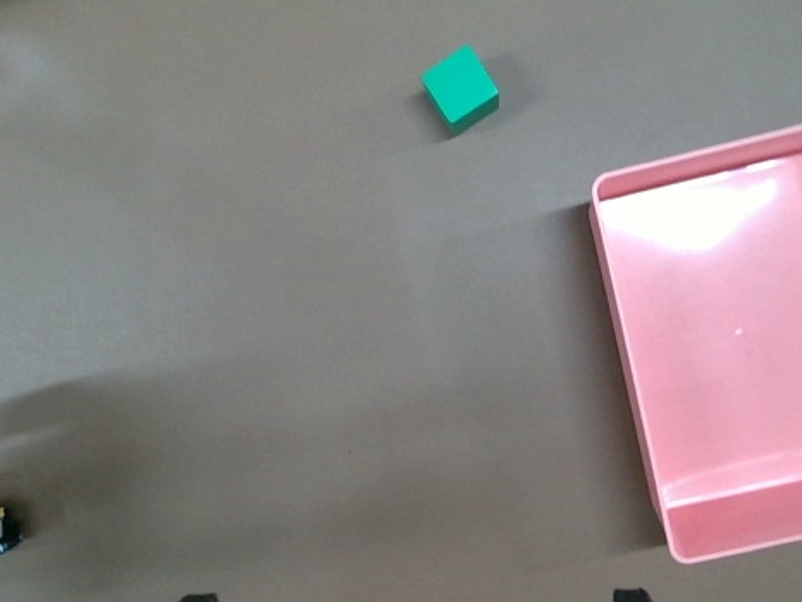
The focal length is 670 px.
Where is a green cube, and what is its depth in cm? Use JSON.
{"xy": [460, 85], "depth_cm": 56.0}
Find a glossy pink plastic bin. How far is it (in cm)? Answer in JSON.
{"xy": [770, 277], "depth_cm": 61.0}
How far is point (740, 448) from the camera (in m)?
0.629
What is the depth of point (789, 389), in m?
0.620
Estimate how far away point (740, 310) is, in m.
0.614
